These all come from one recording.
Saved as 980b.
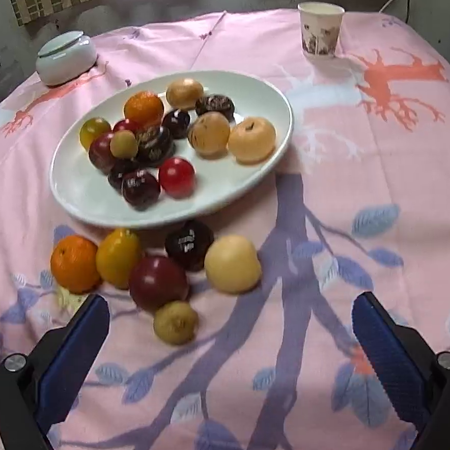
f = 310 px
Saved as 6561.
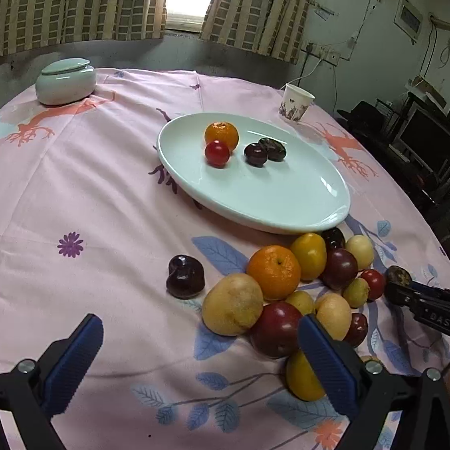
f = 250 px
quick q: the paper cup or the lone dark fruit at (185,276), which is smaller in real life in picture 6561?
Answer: lone dark fruit
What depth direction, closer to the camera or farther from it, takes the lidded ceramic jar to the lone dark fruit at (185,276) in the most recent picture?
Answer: closer
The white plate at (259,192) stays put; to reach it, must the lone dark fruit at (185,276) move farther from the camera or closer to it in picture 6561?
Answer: farther
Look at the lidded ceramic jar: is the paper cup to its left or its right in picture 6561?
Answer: right
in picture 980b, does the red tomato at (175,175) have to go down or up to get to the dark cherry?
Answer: down
